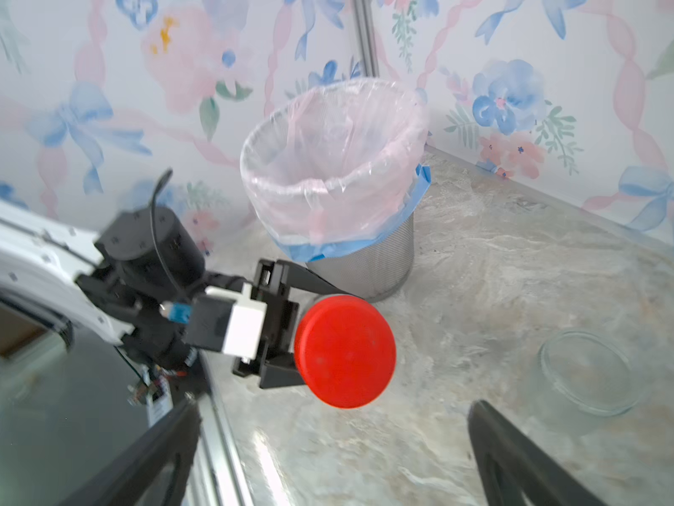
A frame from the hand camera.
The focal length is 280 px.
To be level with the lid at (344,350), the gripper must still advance 2.7 in.
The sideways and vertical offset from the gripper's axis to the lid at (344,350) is 0.1 in right and 1.6 in down.
